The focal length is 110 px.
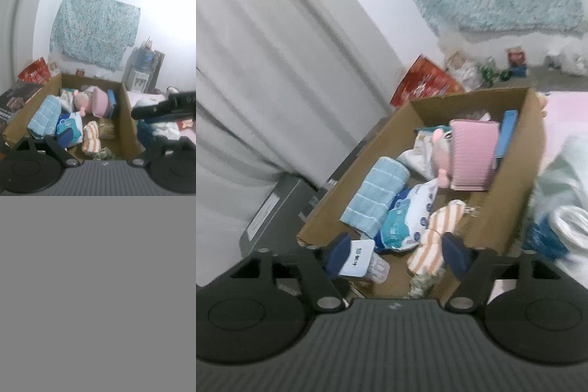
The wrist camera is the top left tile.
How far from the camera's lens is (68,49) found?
163.9 centimetres

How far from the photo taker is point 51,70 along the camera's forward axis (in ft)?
5.369

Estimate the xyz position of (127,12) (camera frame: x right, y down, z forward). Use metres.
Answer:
(0.447, -1.386, 1.393)

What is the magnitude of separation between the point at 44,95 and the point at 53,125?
0.120 metres

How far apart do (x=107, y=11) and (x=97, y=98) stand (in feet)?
5.584

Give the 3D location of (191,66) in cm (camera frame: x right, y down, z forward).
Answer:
(197.8, -70.7, 173.4)

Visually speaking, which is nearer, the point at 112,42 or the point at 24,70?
the point at 24,70

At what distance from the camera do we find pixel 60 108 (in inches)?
15.35

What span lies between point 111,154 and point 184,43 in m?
2.386

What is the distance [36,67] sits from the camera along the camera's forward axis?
1.216 metres

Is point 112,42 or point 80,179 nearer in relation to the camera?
point 80,179

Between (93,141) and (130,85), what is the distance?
1.638m

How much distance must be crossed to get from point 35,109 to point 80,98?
0.179m

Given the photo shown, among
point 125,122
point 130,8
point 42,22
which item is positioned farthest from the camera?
point 130,8

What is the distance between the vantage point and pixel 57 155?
0.218 ft

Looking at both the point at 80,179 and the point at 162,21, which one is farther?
the point at 162,21

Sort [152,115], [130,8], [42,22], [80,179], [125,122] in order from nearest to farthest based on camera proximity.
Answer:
[80,179]
[152,115]
[125,122]
[42,22]
[130,8]

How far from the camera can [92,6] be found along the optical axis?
1360mm

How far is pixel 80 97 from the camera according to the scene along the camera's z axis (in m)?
0.438

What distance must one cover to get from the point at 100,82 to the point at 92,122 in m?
0.199

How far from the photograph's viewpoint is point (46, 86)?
38.1 centimetres

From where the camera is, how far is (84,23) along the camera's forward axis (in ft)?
4.883

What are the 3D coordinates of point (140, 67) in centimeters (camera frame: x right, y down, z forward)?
(65.7, -49.2, 165.8)
